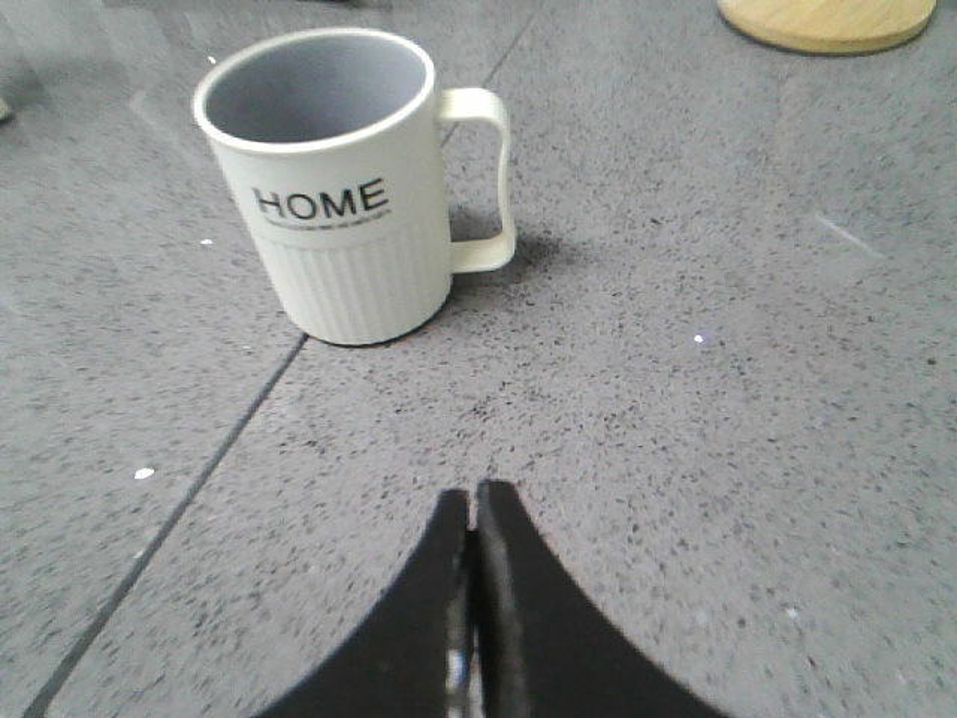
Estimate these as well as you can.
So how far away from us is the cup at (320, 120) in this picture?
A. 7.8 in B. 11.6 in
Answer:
B
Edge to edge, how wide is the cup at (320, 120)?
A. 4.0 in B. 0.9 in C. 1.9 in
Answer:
A
